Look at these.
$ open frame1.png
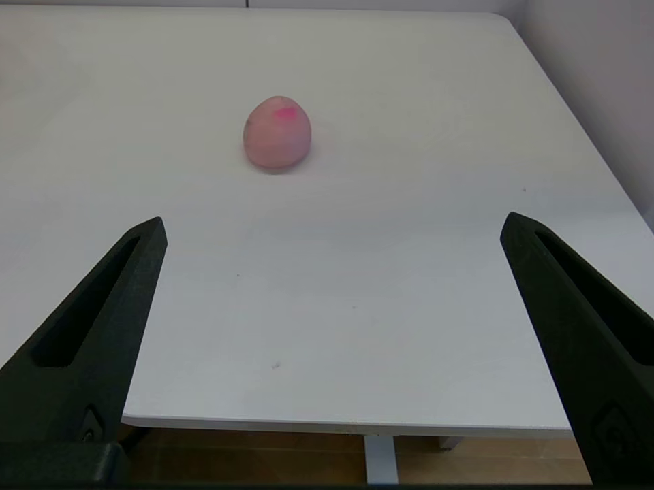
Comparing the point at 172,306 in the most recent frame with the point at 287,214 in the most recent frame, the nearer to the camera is the point at 172,306 in the most recent frame.
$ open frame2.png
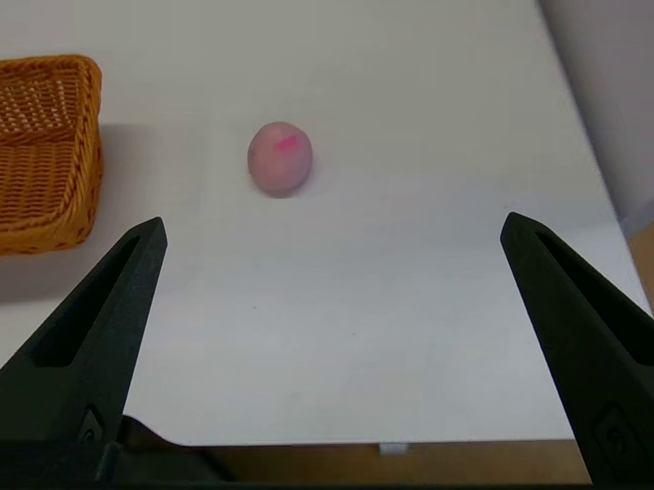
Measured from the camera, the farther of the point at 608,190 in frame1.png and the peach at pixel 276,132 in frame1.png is the point at 608,190 in frame1.png.
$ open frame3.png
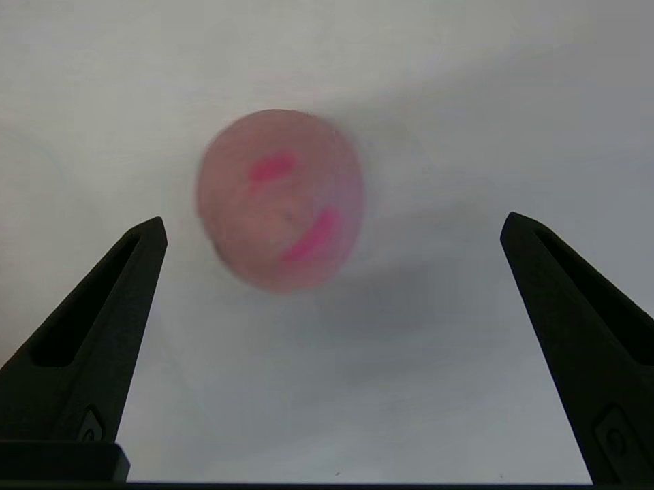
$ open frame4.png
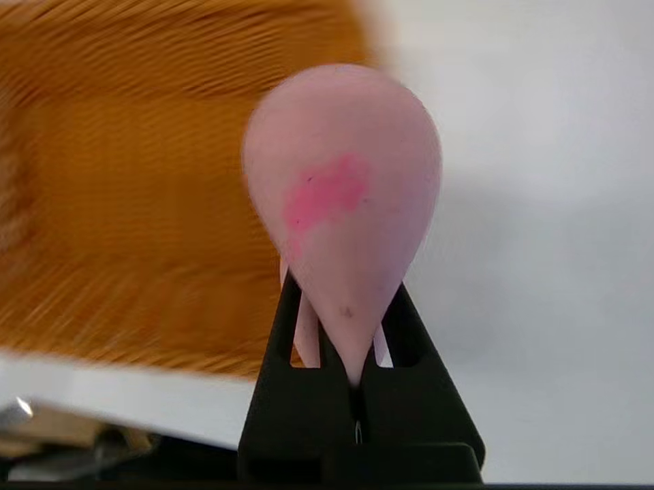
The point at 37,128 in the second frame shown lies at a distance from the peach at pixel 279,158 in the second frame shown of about 10 inches.
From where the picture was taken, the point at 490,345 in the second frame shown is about 16 inches away.
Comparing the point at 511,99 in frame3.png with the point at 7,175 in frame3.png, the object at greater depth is the point at 511,99 in frame3.png.
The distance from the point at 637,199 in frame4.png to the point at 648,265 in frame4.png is 2 inches.
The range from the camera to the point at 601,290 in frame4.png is 14 inches.
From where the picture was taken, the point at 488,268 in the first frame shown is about 15 inches away.
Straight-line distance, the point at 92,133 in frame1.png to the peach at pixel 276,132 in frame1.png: 8 inches.
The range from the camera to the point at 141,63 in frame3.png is 8 inches.
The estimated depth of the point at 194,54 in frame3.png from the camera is 8 inches.
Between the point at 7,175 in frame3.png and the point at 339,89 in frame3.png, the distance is 7 inches.
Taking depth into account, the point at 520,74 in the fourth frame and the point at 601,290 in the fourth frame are 7 inches apart.
